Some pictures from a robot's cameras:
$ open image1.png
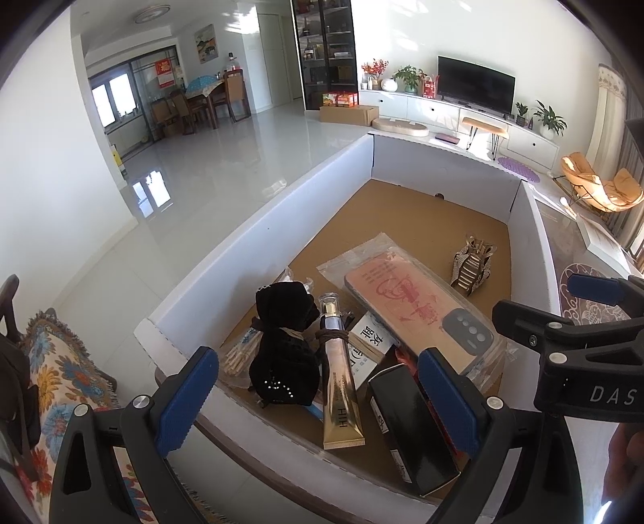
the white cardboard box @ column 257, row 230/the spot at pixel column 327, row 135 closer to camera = the white cardboard box @ column 257, row 230
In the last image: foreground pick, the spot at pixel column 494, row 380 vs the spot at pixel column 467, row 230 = the spot at pixel column 494, row 380
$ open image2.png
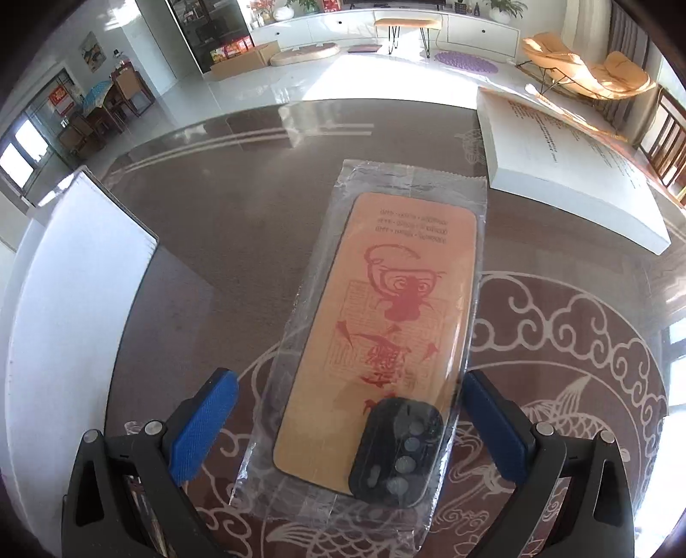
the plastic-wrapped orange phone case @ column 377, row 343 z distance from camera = 0.1 m
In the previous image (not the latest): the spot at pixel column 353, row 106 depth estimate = 2.4 m
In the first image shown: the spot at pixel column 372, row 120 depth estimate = 2.4 m
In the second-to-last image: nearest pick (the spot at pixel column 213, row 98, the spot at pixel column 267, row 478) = the spot at pixel column 267, row 478
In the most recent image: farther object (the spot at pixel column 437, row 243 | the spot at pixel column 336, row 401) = the spot at pixel column 437, row 243
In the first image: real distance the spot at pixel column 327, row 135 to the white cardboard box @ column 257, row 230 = 2.6 m
